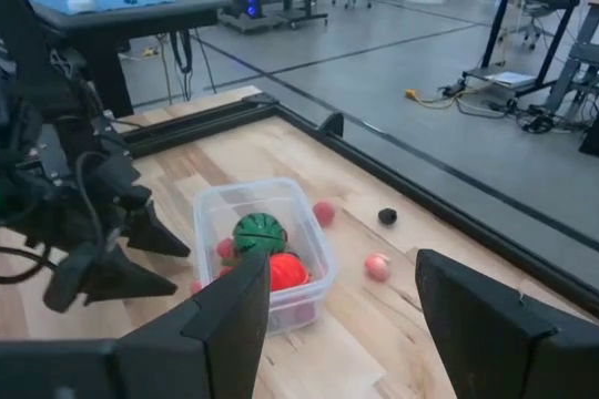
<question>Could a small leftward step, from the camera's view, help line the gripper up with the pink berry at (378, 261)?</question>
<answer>No</answer>
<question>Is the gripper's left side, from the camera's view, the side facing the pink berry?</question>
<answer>No</answer>
